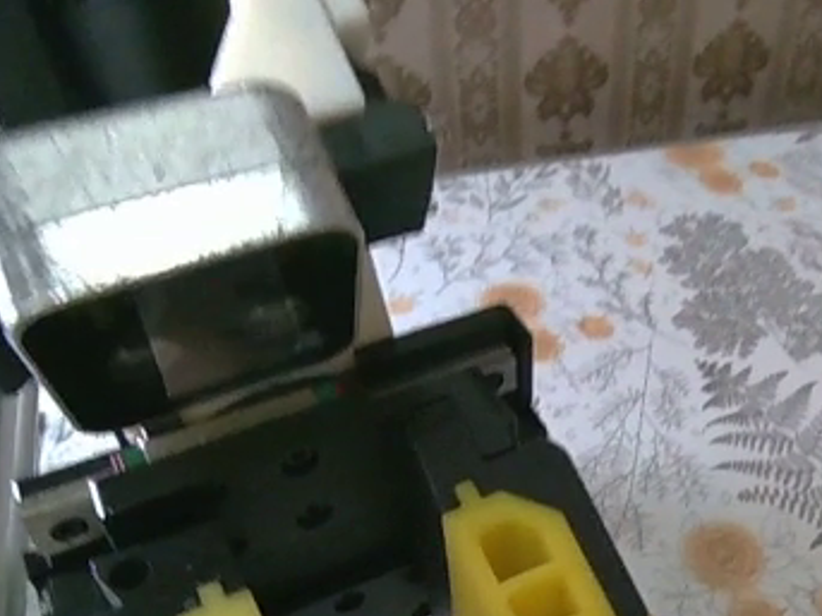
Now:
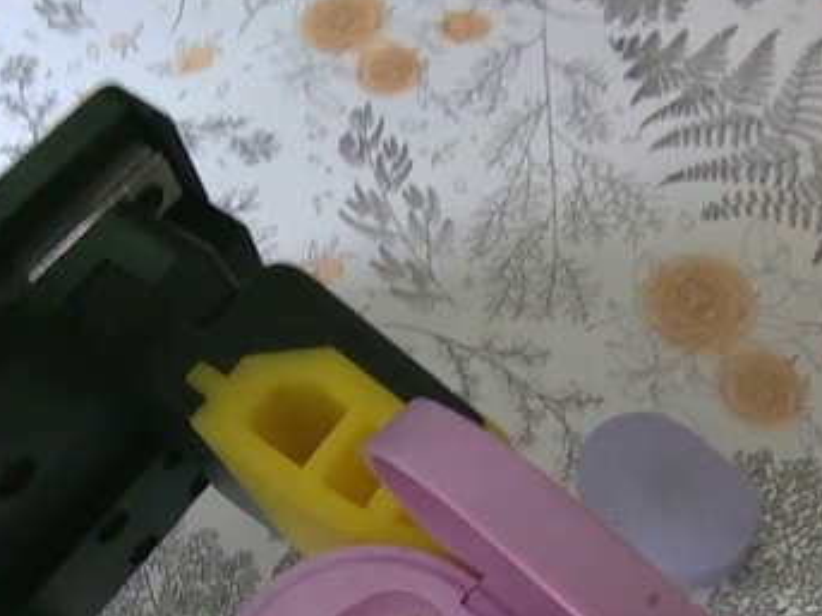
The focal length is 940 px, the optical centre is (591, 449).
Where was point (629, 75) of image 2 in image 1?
[704, 388]
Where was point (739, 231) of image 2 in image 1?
[762, 513]
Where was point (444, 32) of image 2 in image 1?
[580, 328]
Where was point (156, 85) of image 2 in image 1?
hidden
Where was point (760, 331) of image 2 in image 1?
[764, 586]
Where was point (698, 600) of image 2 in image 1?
out of view
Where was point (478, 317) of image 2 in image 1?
hidden
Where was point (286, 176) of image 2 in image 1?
hidden
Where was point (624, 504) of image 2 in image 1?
out of view
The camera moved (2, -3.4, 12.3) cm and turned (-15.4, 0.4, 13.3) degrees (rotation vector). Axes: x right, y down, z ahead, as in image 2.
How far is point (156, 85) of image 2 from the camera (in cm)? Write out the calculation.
Match in image 1: hidden, so can't triangulate
Estimated depth ~ 40.5 cm
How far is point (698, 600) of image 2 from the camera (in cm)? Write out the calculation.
Match in image 1: out of view, so can't triangulate
Estimated depth ~ 28.9 cm
